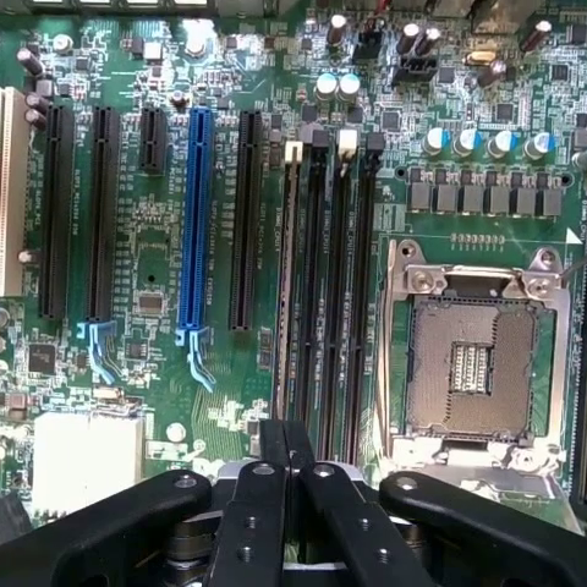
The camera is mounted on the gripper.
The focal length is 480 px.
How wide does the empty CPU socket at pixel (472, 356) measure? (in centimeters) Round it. 5 cm
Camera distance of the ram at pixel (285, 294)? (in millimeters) 201 mm
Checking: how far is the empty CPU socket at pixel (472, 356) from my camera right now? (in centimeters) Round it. 20 cm
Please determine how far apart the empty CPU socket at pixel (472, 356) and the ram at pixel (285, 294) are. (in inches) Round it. 3 in
